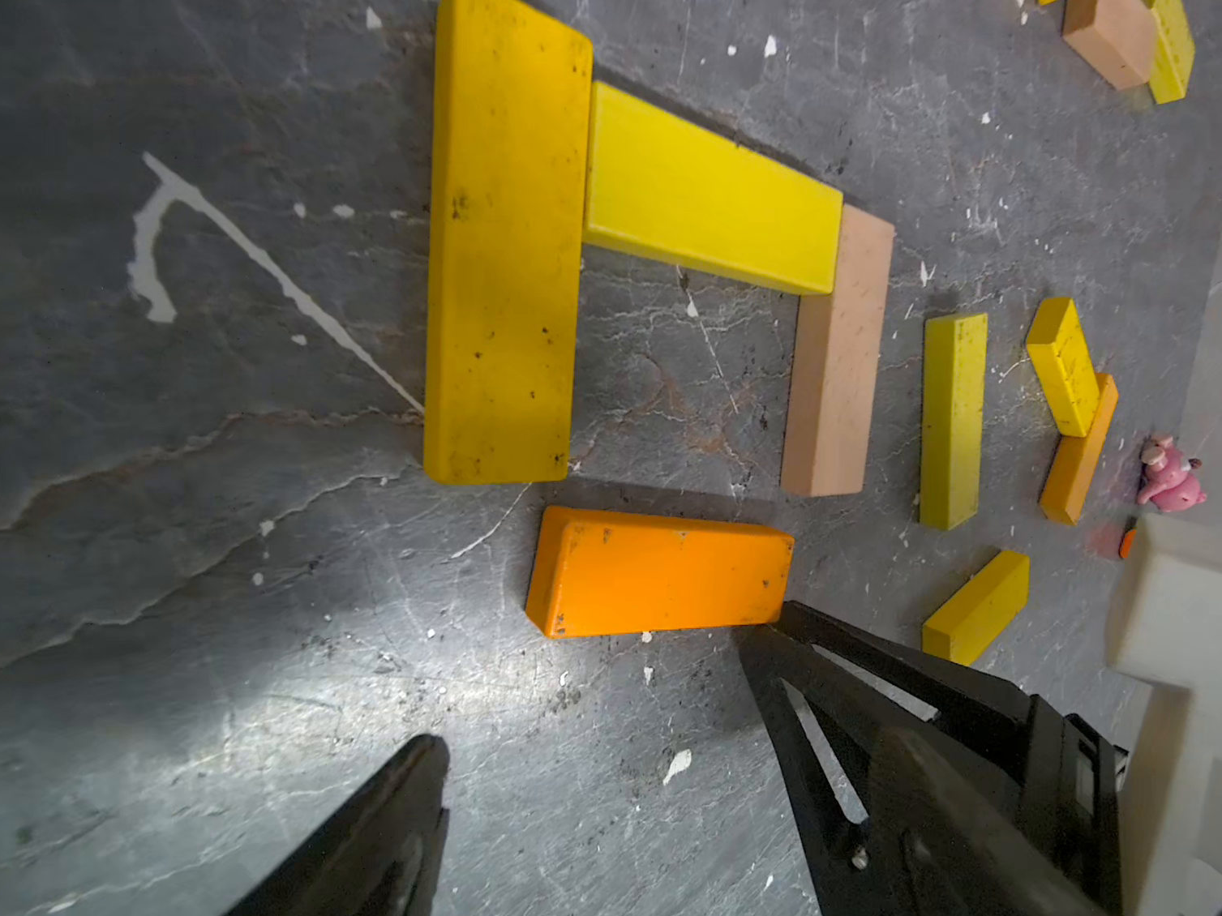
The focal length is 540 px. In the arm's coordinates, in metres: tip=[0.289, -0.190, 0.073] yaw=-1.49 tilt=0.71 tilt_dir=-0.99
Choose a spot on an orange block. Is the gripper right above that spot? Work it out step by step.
Orange block: pixel (628, 572)
Going straight down, the gripper lands at: (524, 643)
Gap right in the image ~ 0.023 m
Gap up in the image ~ 0.017 m
Image right, in the arm's axes = (cos(yaw), sin(yaw)) = (cos(-1.49), sin(-1.49)) = (0.081, -0.997)
Image up, in the arm's axes = (-sin(yaw), cos(yaw)) = (0.997, 0.081)
Move = gap right * image right + gap up * image up = 0.023 * (0.081, -0.997) + 0.017 * (0.997, 0.081) = (0.019, -0.022) m
New position = tip + move = (0.289, -0.190) + (0.019, -0.022) = (0.308, -0.212) m
Distance to move = sqrt(0.019**2 + (-0.022)**2) = 0.029 m
Lined up (within 0.02 m)? 0.029 >= 0.02, so no
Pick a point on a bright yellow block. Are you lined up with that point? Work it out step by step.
Bright yellow block: pixel (953, 336)
Going straight down, the gripper lands at: (524, 643)
Gap right in the image ~ 0.184 m
Gap up in the image ~ 0.078 m
Image right, in the arm's axes = (cos(yaw), sin(yaw)) = (cos(-1.49), sin(-1.49)) = (0.081, -0.997)
Image up, in the arm's axes = (-sin(yaw), cos(yaw)) = (0.997, 0.081)
Move = gap right * image right + gap up * image up = 0.184 * (0.081, -0.997) + 0.078 * (0.997, 0.081) = (0.093, -0.177) m
New position = tip + move = (0.289, -0.190) + (0.093, -0.177) = (0.382, -0.367) m
Distance to move = sqrt(0.093**2 + (-0.177)**2) = 0.200 m
Lined up (within 0.02 m)? 0.200 >= 0.02, so no
